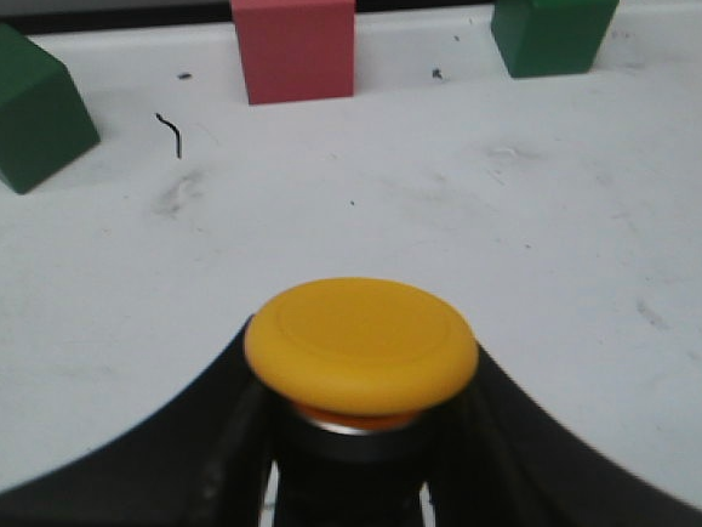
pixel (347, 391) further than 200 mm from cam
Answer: no
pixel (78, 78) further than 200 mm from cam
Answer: yes
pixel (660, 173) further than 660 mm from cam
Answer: no
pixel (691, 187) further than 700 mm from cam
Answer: no
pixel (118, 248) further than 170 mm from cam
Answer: yes
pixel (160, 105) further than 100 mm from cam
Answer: yes
